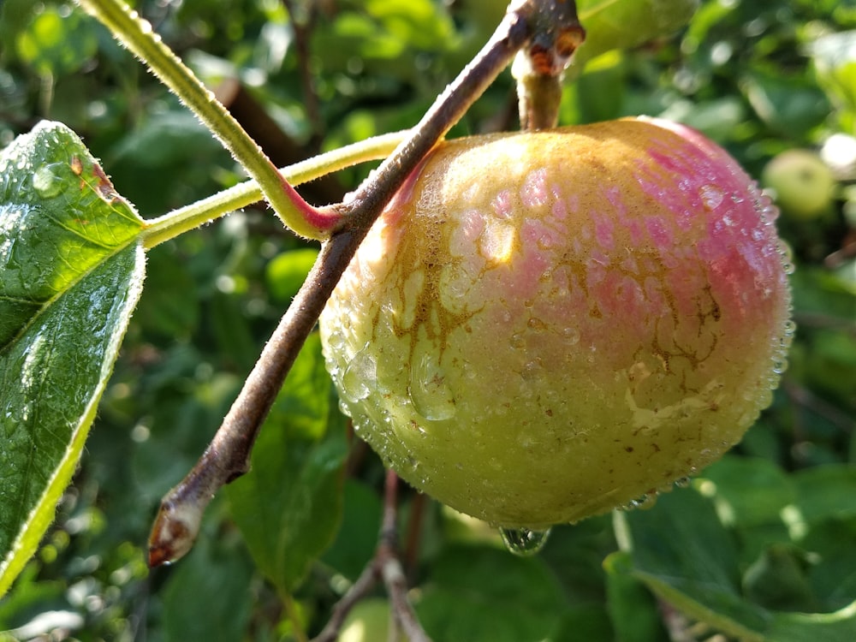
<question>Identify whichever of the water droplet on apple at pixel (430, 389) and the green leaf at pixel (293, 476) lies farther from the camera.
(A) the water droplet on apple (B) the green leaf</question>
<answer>B</answer>
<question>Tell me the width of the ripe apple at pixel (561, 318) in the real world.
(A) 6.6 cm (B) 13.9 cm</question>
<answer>A</answer>
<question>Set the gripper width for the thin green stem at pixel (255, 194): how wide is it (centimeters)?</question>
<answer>0.3 cm</answer>
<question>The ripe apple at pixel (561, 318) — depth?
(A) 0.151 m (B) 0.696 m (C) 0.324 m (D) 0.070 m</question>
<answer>A</answer>
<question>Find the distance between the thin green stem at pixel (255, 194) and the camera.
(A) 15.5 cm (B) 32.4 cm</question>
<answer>A</answer>
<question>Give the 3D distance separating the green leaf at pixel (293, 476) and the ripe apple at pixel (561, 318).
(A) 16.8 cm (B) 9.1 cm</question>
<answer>B</answer>
